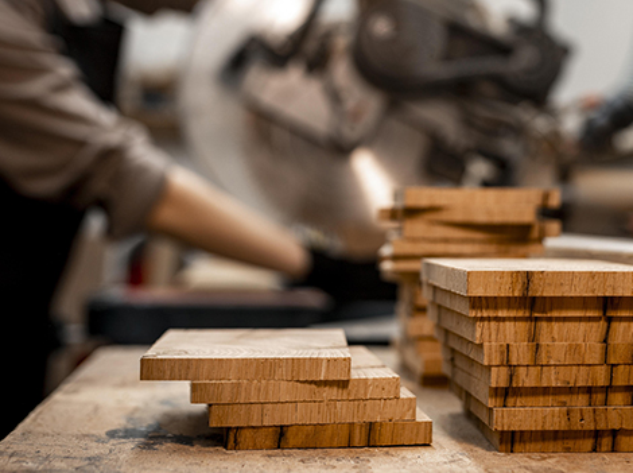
the light-colored oak plank at (283, 390) or the point at (486, 198) nearer to camera
Answer in a sentence. Answer: For the light-colored oak plank at (283, 390) versus the point at (486, 198), closer to the camera is the light-colored oak plank at (283, 390).
From this vantage point, how far off is the pile of sanded wood at (288, 388), in m? Answer in a sentence. Answer: The estimated depth of the pile of sanded wood at (288, 388) from the camera is 0.575 m.
Looking at this photo, what's the depth of the cut timber piece at (248, 356), in m? Answer in a sentence. Answer: The camera sees the cut timber piece at (248, 356) at a depth of 0.575 m.
Now find how far the cut timber piece at (248, 356) is from the light-colored oak plank at (283, 390). Measure in m. Reply in plain English. Answer: Straight-line distance, the light-colored oak plank at (283, 390) to the cut timber piece at (248, 356): 0.033 m.
Estimate how far from the lens the point at (434, 368) is. Measure in m. Answer in a sentence. Answer: Seen from the camera, the point at (434, 368) lies at a depth of 0.767 m.
what's the real distance the point at (507, 236) to the pile of sanded wood at (288, 388)
Measure in m. Answer in a sentence. Answer: In the real scene, the point at (507, 236) and the pile of sanded wood at (288, 388) are separated by 0.271 m, point to point.
